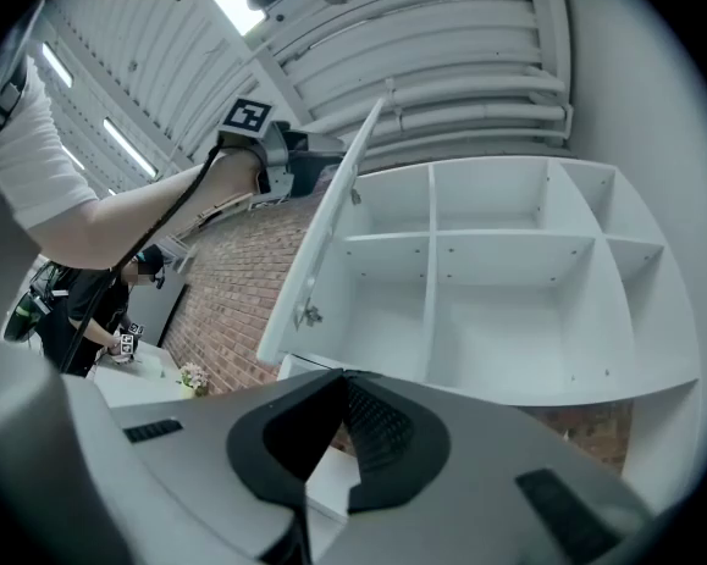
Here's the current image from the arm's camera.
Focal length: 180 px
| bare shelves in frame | true |
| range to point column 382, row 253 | 20.1 inches |
